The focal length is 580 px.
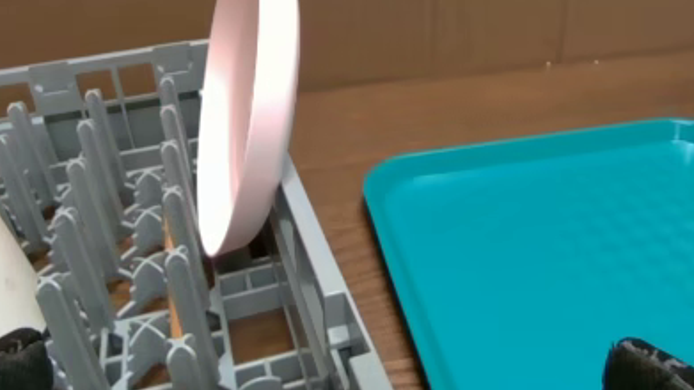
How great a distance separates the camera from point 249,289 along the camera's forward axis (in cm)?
33.3

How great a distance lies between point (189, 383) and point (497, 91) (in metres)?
0.468

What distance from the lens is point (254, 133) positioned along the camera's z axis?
0.242 metres

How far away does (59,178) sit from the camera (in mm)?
448

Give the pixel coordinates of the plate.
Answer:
(244,85)

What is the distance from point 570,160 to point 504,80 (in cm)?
17.3

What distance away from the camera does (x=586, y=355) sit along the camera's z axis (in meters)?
0.305

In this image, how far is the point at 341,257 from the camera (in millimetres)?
381

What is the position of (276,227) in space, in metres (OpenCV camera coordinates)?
(-0.037, 0.017, 0.298)

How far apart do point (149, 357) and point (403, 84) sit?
1.348 ft

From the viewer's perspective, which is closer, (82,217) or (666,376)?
(666,376)

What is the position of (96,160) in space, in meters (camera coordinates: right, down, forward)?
(-0.164, -0.023, 0.372)

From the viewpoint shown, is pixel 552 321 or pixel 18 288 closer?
pixel 18 288

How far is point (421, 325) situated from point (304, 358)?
0.259 feet

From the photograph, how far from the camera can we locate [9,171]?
361 millimetres

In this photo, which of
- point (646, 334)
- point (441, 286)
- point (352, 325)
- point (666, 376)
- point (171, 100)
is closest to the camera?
point (666, 376)

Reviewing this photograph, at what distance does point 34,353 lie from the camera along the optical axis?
91 millimetres

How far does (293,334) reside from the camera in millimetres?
297
